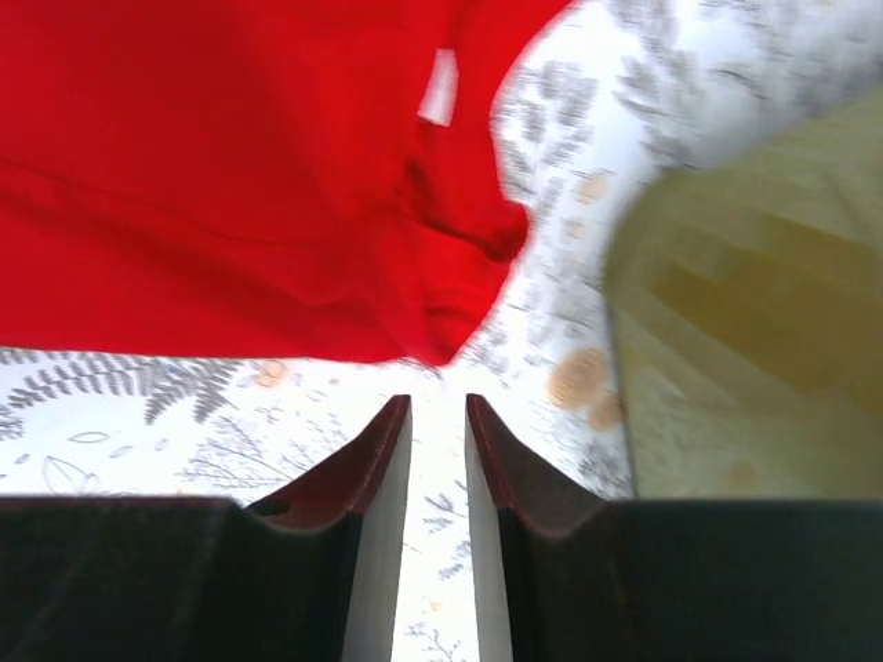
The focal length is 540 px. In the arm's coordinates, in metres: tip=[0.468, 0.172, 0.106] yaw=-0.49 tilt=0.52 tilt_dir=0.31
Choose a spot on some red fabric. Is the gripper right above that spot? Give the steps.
Red fabric: at (228, 185)
Going straight down, the gripper lands at: (365, 295)
Gap right in the image ≈ -0.043 m
Gap up in the image ≈ 0.045 m
Image right, in the arm's axes = (cos(yaw), sin(yaw)) = (cos(-0.49), sin(-0.49)) = (0.882, -0.471)
Image up, in the arm's axes = (-sin(yaw), cos(yaw)) = (0.471, 0.882)
Move = gap right × image right + gap up × image up = -0.043 × (0.882, -0.471) + 0.045 × (0.471, 0.882) = (-0.017, 0.060) m
New position = tip + move = (0.468, 0.172) + (-0.017, 0.060) = (0.451, 0.232) m
Distance to move = √((-0.017)² + 0.060²) = 0.062 m
Lined up (within 0.02 m)? 0.062 ≥ 0.02, so no
